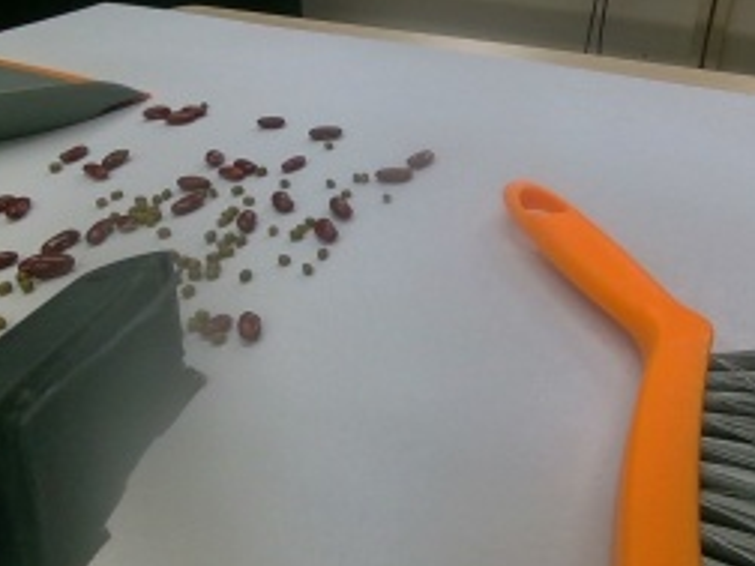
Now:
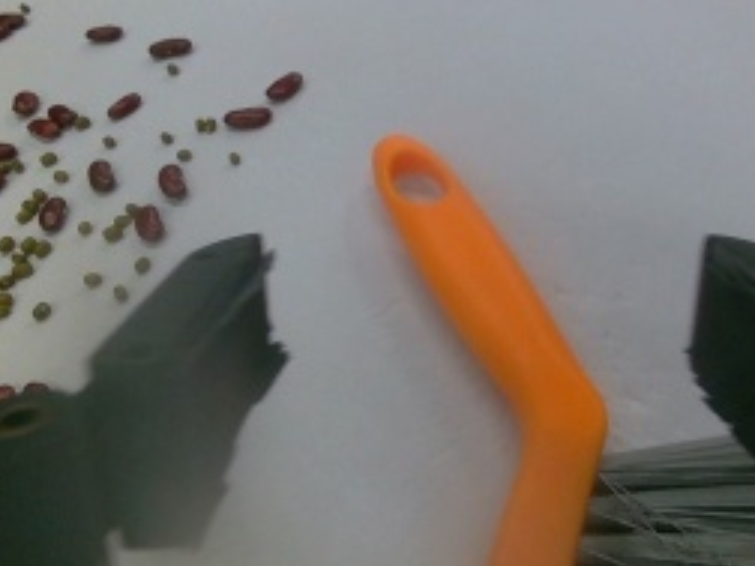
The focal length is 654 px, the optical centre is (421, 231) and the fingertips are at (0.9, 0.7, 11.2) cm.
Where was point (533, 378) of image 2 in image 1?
[651, 311]
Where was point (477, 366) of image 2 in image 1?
[600, 314]
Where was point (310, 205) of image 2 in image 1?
[450, 226]
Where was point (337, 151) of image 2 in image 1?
[467, 197]
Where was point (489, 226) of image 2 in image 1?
[601, 230]
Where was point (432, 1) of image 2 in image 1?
[528, 117]
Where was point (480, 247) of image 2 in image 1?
[597, 238]
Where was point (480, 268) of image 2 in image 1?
[599, 250]
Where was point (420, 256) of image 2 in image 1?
[548, 248]
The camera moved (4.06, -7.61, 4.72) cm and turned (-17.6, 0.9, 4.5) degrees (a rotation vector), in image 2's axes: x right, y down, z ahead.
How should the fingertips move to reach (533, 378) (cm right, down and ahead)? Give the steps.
In image 1: (651, 311)
Lens distortion: small
Corrected for the turn = (651, 311) rotated by (17.6, -0.9, -4.5) degrees = (640, 90)
Shift in y = 90 - 378 = -288 px
Pixels from centre = 90 - 231 = -141 px
Depth = (focal length · move down - pixels from centre · move ahead) / shift = (654 · (-7.61) - (-141) · 4.72) / (-288) = (-4976.94 - (-665.52)) / (-288) = -4311.42 / (-288) = 15.0 cm
Right of the camera = (x - centre x) · depth / focal length = (533 - 421) · 15.0 / 654 = 2.6 cm
Down from the camera = (y - centre y) · depth / focal length = (378 - 231) · 15.0 / 654 = 3.4 cm
Offset = (right, down, depth) - fingertips = (2.6, 3.4, 15.0) - (0.9, 0.7, 11.2) = (1.7, 2.7, 3.8) cm
If I closed now, would that point be between the fingertips? no
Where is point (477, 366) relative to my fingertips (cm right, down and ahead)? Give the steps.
In image 1: (600, 314)
Lens distortion: small
Corrected for the turn = (600, 314) rotated by (17.6, -0.9, -4.5) degrees = (589, 97)
Shift in y = 97 - 366 = -269 px
Pixels from centre = 97 - 231 = -134 px
Depth = (focal length · move down - pixels from centre · move ahead) / shift = (654 · (-7.61) - (-134) · 4.72) / (-269) = (-4976.94 - (-632.48)) / (-269) = -4344.46 / (-269) = 16.2 cm
Right of the camera = (x - centre x) · depth / focal length = (477 - 421) · 16.2 / 654 = 1.4 cm
Down from the camera = (y - centre y) · depth / focal length = (366 - 231) · 16.2 / 654 = 3.3 cm
Offset = (right, down, depth) - fingertips = (1.4, 3.3, 16.2) - (0.9, 0.7, 11.2) = (0.5, 2.6, 5.0) cm
If I closed now, would that point be between the fingertips? no
